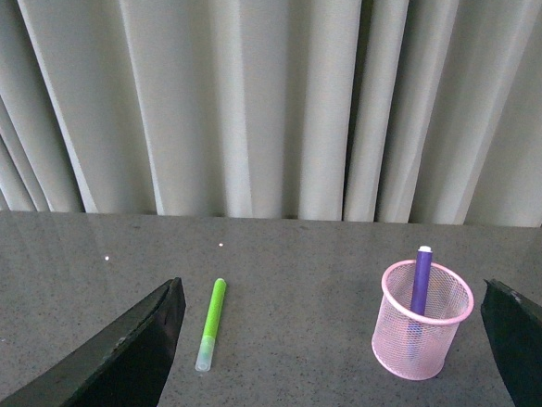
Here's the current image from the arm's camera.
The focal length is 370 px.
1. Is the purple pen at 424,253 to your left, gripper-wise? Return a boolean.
false
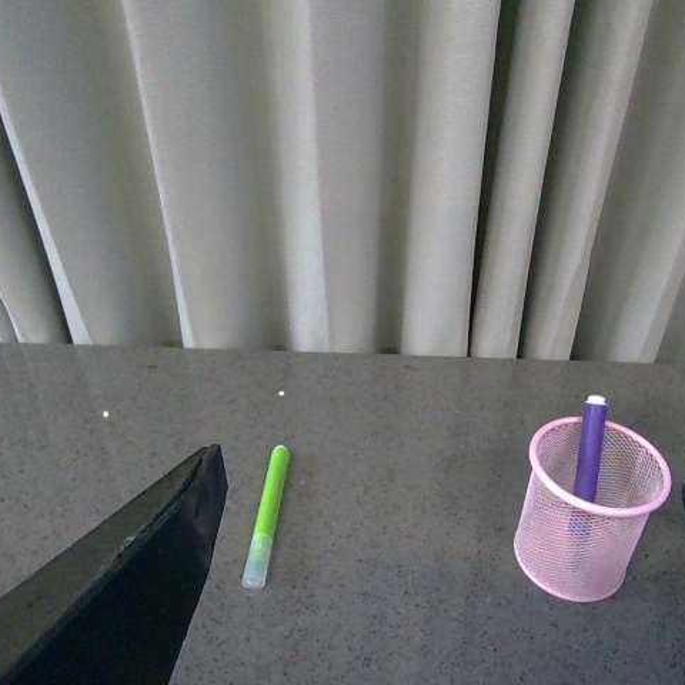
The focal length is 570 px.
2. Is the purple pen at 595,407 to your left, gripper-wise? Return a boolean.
false
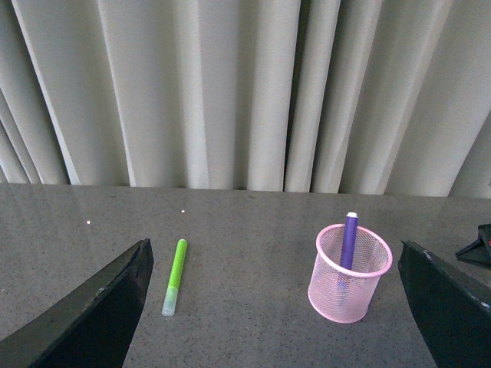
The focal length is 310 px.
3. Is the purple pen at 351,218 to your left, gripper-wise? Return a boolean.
false
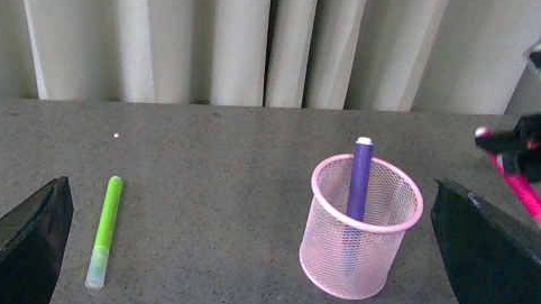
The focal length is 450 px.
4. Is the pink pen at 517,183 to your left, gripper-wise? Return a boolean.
false
